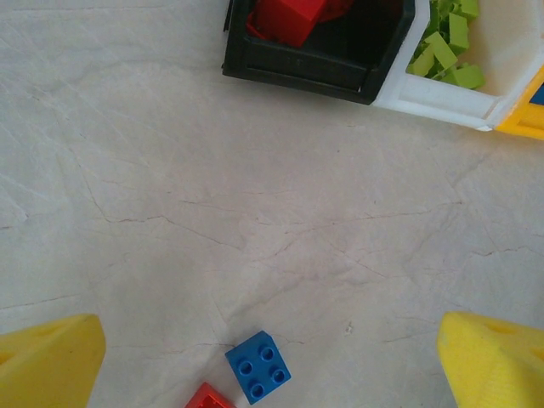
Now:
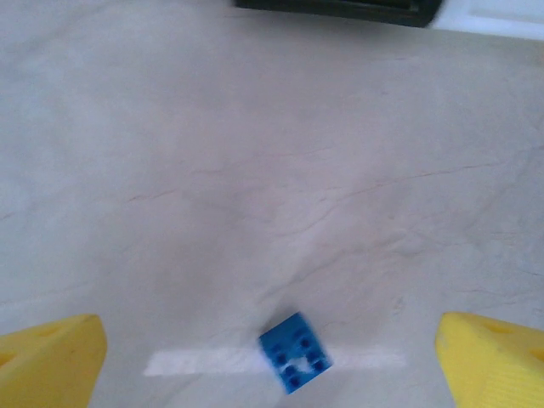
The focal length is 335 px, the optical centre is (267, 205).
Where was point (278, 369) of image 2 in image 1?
[243, 380]
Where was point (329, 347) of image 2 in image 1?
[288, 363]
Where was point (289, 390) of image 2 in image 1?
[252, 400]
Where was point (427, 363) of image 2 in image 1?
[373, 382]
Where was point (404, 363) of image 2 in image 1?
[353, 382]
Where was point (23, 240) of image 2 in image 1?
[15, 251]
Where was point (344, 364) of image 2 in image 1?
[301, 381]
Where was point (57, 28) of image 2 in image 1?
[75, 76]
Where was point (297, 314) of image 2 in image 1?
[261, 332]
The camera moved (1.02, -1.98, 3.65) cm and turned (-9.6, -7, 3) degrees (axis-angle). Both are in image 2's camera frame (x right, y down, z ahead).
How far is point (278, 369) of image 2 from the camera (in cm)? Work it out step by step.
In image 1: (243, 380)
Lens distortion: small
Without the rotation = (243, 380) rotated by (9.6, 7, -3) degrees = (291, 314)
Shift in y = 314 − 369 = -55 px
Pixels from centre = 314 − 205 = 109 px
Depth = (focal length × move down − pixels from centre × move ahead) / shift = (335 × (-1.98) − 109 × 3.65) / (-55) = (-663.3 − 397.85) / (-55) = -1061.15 / (-55) = 19.3 cm
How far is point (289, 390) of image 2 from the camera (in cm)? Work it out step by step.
In image 1: (252, 400)
Lens distortion: small
Without the rotation = (252, 400) rotated by (9.6, 7, -3) degrees = (301, 331)
Shift in y = 331 − 390 = -59 px
Pixels from centre = 331 − 205 = 126 px
Depth = (focal length × move down − pixels from centre × move ahead) / shift = (335 × (-1.98) − 126 × 3.65) / (-59) = (-663.3 − 459.9) / (-59) = -1123.2 / (-59) = 19.0 cm
